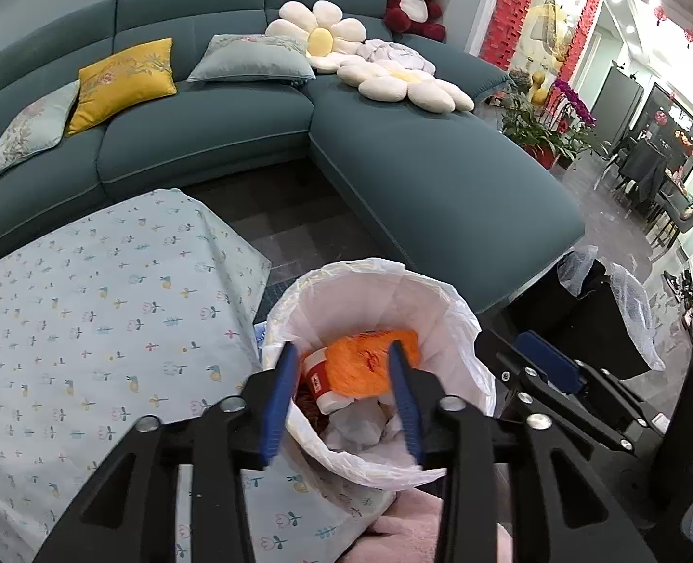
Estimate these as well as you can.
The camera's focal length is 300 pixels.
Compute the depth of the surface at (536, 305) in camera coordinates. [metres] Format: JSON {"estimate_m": 0.836}
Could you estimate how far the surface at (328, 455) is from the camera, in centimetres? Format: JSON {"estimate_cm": 22.3}
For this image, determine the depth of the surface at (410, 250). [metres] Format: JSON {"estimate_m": 0.612}
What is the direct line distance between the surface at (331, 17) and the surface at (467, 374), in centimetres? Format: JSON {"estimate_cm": 155.1}
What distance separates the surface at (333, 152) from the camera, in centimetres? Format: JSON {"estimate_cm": 77.9}
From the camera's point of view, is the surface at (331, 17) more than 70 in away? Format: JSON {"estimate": false}
